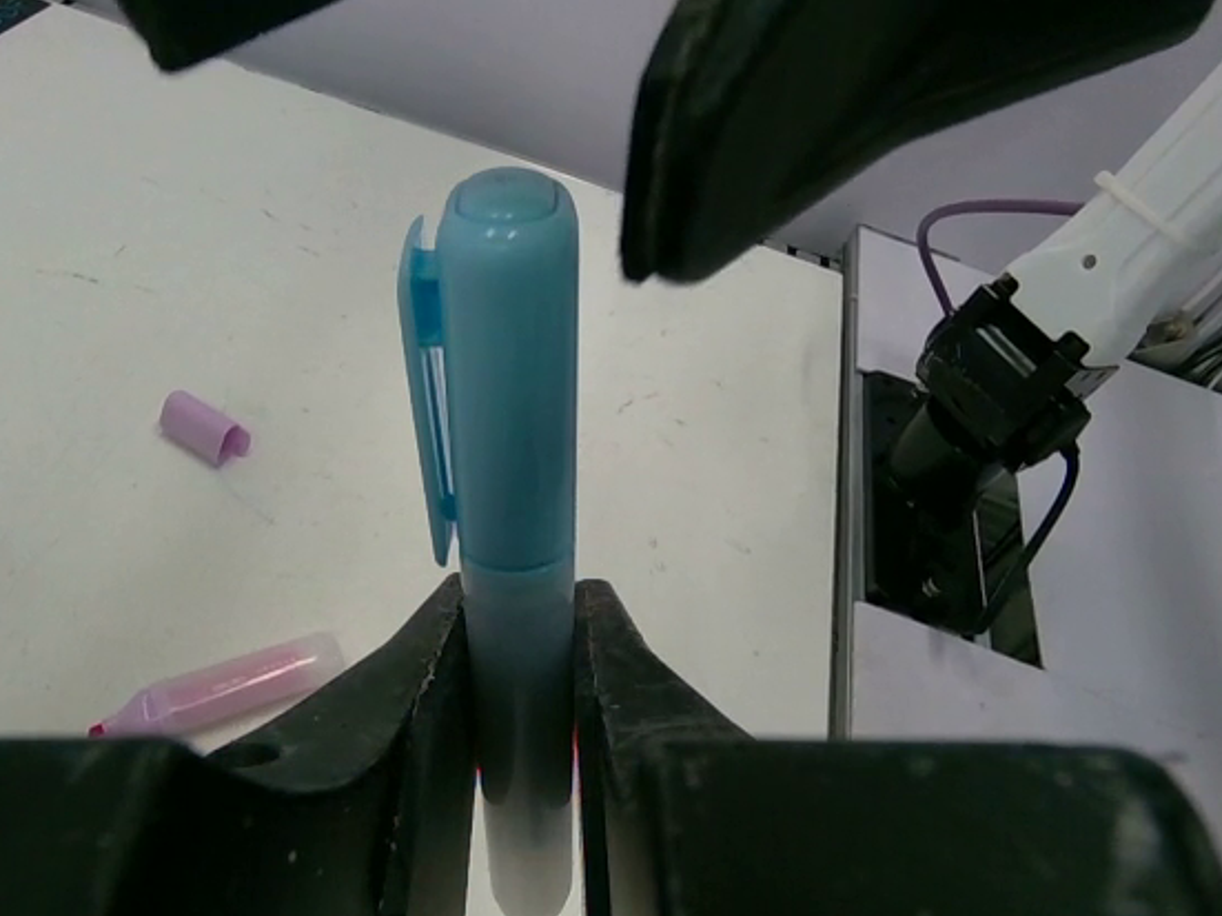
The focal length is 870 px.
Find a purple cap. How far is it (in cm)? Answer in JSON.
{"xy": [191, 424], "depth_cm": 43.9}
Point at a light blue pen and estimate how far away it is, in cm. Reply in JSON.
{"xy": [486, 302], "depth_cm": 8.3}
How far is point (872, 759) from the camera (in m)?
0.034
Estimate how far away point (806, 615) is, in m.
0.476
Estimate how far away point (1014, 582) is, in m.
0.532
